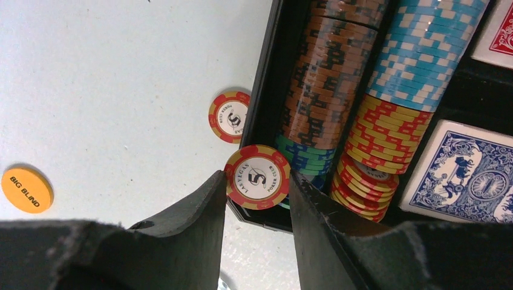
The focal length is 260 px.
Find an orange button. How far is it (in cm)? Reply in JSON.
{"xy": [25, 186], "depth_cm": 23.8}
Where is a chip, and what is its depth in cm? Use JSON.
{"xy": [257, 167], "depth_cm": 14.5}
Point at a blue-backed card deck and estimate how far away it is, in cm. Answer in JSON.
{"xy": [458, 190], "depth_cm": 16.7}
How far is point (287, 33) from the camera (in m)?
0.15
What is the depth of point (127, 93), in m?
0.20
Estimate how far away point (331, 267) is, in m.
0.06
